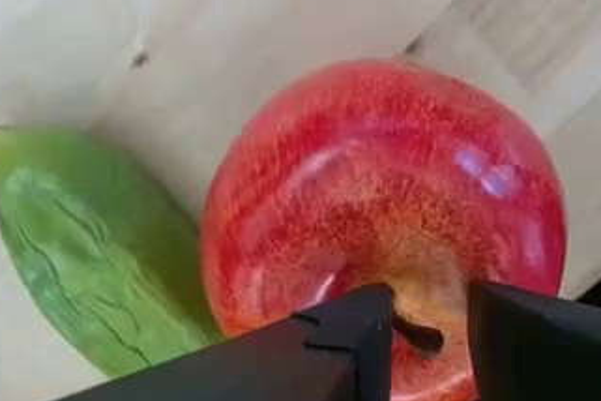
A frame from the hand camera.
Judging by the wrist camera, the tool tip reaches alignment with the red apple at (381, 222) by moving up.
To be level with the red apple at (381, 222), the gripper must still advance 5mm.
